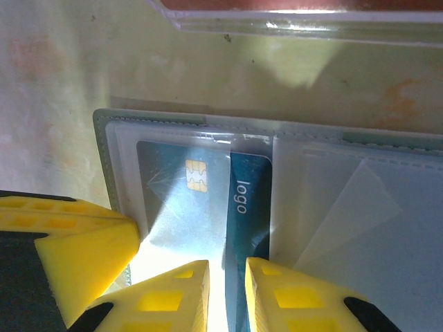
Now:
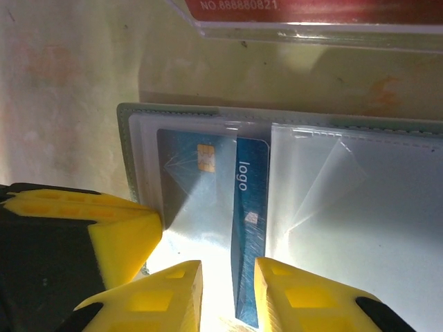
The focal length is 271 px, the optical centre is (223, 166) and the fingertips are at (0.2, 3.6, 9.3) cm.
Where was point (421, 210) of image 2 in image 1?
out of view
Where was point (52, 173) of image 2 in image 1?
[30, 180]
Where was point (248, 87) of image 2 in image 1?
[236, 91]
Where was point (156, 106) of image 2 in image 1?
[136, 112]
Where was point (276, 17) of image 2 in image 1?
[264, 4]
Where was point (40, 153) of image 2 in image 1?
[16, 158]
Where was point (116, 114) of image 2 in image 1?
[92, 121]
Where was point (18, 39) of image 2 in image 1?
out of view
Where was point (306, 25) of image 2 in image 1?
[302, 13]
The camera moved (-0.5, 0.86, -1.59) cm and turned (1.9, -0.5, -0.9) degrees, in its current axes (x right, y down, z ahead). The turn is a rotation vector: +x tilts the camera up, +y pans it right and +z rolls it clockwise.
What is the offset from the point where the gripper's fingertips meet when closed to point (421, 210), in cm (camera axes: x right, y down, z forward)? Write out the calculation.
In image 1: out of view, so can't triangulate
Estimated depth ≈ 7.3 cm
Right of the camera = (x − centre x) × depth / focal length = (421 − 223) × 7.3 / 271 = 5.3 cm
Down from the camera = (y − centre y) × depth / focal length = (210 − 166) × 7.3 / 271 = 1.2 cm
Offset = (right, down, depth) − fingertips = (5.3, 1.2, 7.3) − (0.2, 3.6, 9.3) = (5.1, -2.4, -2.0) cm
If I closed now, would that point be between the fingertips? no
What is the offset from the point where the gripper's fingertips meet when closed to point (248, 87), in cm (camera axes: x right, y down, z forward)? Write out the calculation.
In image 1: (236, 91)
Lens distortion: small
Corrected for the turn = (236, 91) rotated by (-1.9, 0.5, 0.9) degrees = (239, 101)
Parallax in y = 101 − 87 = 14 px
Pixels from centre = 101 − 166 = -65 px
Depth = (focal length × move down − pixels from centre × move ahead) / parallax = (271 × 0.86 − (-65) × (-1.59)) / 14 = (233.06 − 103.35) / 14 = 129.71 / 14 = 9.3 cm
Right of the camera = (x − centre x) × depth / focal length = (248 − 223) × 9.3 / 271 = 0.9 cm
Down from the camera = (y − centre y) × depth / focal length = (87 − 166) × 9.3 / 271 = -2.7 cm
Offset = (right, down, depth) − fingertips = (0.9, -2.7, 9.3) − (0.2, 3.6, 9.3) = (0.7, -6.3, 0.0) cm
If I closed now, would that point be between the fingertips? no
